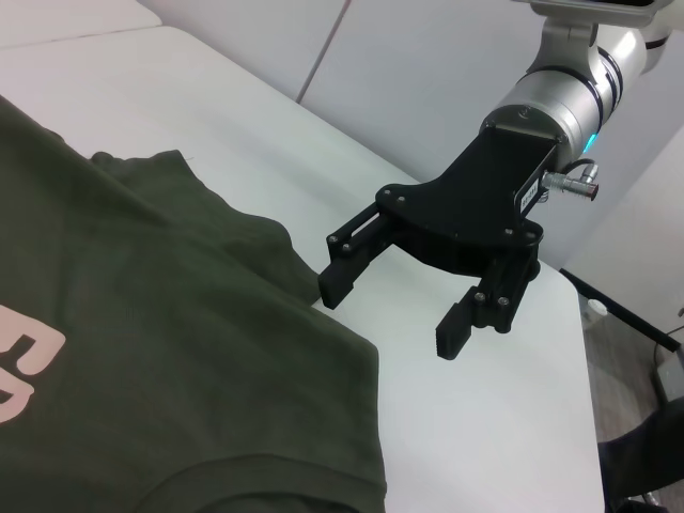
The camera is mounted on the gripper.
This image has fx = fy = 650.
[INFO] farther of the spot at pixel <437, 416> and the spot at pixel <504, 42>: the spot at pixel <504, 42>
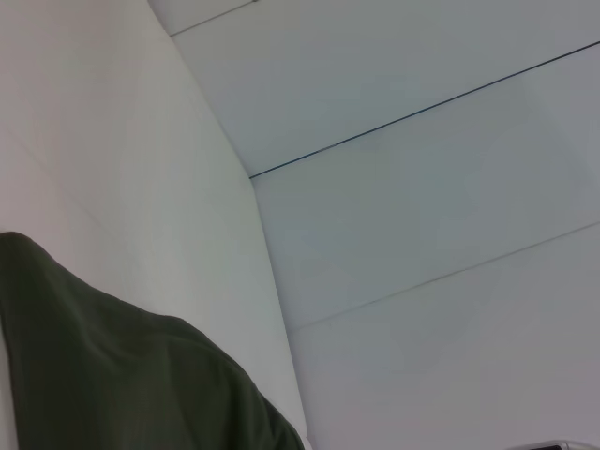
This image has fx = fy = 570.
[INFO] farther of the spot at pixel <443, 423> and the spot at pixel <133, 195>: the spot at pixel <443, 423>
